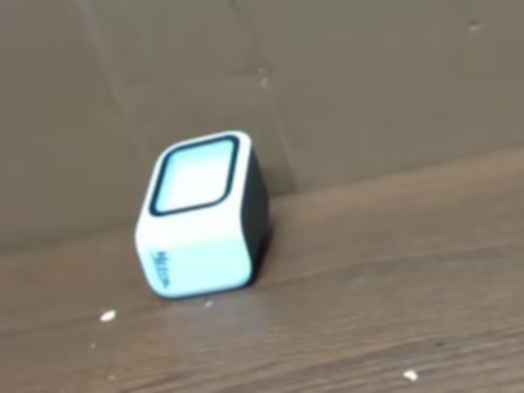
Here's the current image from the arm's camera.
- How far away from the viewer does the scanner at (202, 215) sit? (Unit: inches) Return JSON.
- {"answer_in": 20.6}
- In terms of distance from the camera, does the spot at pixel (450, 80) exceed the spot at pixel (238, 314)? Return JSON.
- {"answer": true}
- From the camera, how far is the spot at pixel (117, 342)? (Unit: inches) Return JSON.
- {"answer_in": 20.5}
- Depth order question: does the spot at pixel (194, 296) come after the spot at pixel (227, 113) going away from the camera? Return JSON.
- {"answer": false}
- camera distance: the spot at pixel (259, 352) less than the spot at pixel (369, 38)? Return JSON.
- {"answer": true}
